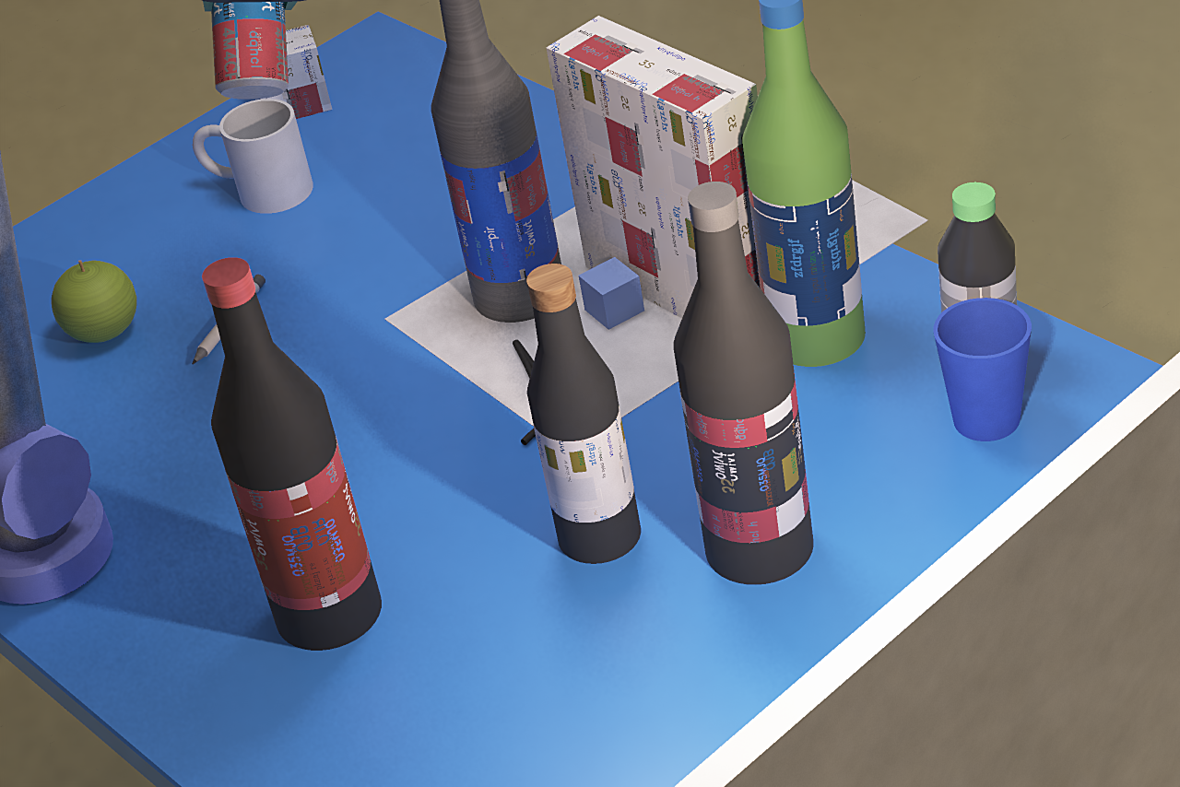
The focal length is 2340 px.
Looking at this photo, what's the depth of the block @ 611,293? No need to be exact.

approximately 1.8 metres

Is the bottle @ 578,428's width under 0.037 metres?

nope

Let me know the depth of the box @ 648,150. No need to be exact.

approximately 1.8 metres

